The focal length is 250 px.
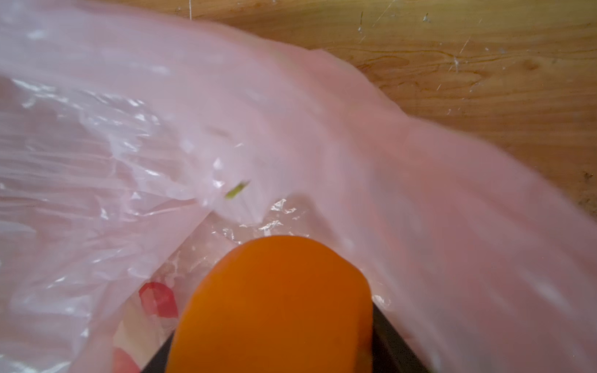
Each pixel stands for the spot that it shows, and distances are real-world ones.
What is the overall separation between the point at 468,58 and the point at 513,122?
5.5 cm

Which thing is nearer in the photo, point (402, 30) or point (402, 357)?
point (402, 357)

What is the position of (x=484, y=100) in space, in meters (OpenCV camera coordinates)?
(0.136, -0.060, 0.186)

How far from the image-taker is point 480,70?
0.188m

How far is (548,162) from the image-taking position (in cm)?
17.3

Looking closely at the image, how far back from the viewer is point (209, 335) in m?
0.062

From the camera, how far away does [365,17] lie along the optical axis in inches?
8.31

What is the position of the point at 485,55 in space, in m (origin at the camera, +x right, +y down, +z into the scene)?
(0.141, -0.093, 0.189)

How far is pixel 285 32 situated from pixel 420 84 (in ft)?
0.419

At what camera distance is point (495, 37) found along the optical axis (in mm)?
189

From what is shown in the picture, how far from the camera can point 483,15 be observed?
0.632ft

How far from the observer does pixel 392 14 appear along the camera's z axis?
0.207 metres

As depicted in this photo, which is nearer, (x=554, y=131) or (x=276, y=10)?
(x=554, y=131)

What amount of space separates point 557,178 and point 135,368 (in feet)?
0.891

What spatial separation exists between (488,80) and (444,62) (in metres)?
0.032

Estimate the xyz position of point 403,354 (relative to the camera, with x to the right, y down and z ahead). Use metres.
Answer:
(0.029, 0.043, 0.071)

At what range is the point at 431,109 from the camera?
192 millimetres

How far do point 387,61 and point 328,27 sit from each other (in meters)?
0.062

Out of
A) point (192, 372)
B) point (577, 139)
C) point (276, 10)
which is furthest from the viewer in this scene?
point (276, 10)

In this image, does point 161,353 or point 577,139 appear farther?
point 577,139

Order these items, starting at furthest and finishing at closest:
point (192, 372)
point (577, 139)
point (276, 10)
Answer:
1. point (276, 10)
2. point (577, 139)
3. point (192, 372)

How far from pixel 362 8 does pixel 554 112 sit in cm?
16.0

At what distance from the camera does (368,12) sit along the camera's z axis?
0.211m
